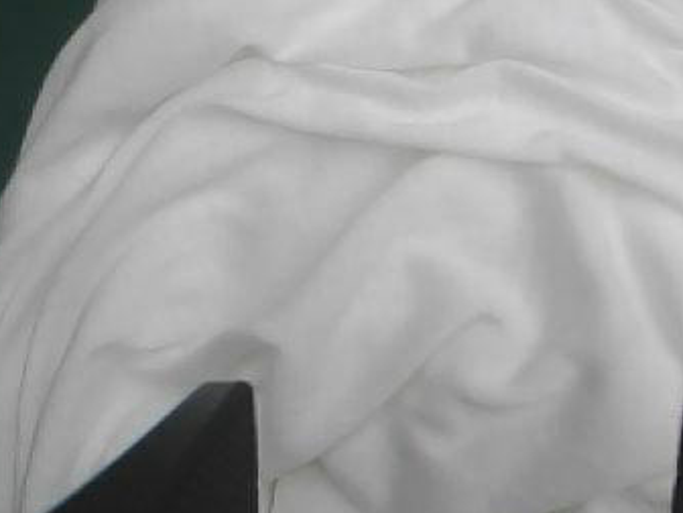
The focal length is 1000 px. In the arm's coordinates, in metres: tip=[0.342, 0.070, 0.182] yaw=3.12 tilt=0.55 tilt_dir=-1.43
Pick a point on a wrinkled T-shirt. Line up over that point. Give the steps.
Wrinkled T-shirt: at (458, 198)
Where the gripper would land: (494, 429)
Offset right in the picture ≈ -0.007 m
Offset up in the picture ≈ 0.045 m
Picture right, in the arm's axes = (cos(yaw), sin(yaw)) = (cos(3.12), sin(3.12)) = (-1.000, 0.022)
Picture up, in the arm's axes = (-sin(yaw), cos(yaw)) = (-0.022, -1.000)
Move = offset right × picture right + offset up × picture up = -0.007 × (-1.000, 0.022) + 0.045 × (-0.022, -1.000) = (0.006, -0.045) m
Goal = tip + move = (0.342, 0.070) + (0.006, -0.045) = (0.348, 0.025) m
Length of the move = √(0.006² + (-0.045)²) = 0.045 m
Lined up already (within 0.02 m)? 0.045 ≥ 0.02, so no
